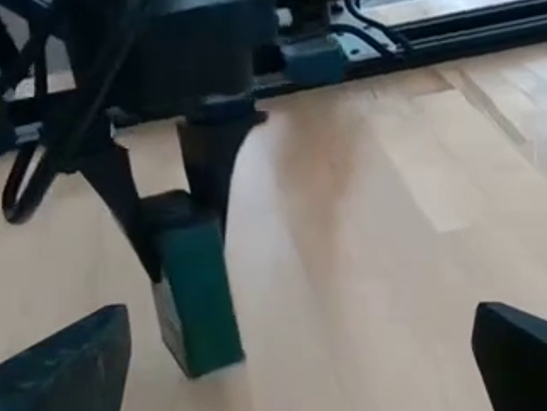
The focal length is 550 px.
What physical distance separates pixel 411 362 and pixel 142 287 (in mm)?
182

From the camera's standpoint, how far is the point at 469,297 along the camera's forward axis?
32.9cm

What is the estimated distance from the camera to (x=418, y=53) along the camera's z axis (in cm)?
57.5

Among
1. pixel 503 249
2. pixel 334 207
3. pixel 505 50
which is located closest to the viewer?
pixel 503 249

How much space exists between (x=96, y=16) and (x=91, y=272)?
0.730 ft

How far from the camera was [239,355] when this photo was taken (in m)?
0.275

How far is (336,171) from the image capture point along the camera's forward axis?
17.72 inches

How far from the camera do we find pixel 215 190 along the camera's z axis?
0.259 m

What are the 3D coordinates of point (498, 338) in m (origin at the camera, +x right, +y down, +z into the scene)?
(0.040, 0.024, 0.099)

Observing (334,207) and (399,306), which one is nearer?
(399,306)

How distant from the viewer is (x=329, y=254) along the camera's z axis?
37.3 cm

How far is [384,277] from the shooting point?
1.151 feet

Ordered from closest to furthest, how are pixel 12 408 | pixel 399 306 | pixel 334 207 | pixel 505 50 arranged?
1. pixel 12 408
2. pixel 399 306
3. pixel 334 207
4. pixel 505 50

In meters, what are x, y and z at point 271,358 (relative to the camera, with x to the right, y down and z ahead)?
(-0.001, 0.087, 0.310)

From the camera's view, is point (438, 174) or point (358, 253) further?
point (438, 174)

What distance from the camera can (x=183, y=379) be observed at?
1.003 ft

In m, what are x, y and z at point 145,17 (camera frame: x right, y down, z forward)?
(-0.042, -0.061, 0.184)

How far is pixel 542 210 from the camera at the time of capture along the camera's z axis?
381 mm

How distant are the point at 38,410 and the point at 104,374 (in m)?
0.022

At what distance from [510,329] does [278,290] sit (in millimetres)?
263

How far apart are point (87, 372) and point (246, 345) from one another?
0.803 ft

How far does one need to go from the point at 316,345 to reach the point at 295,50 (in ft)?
1.100
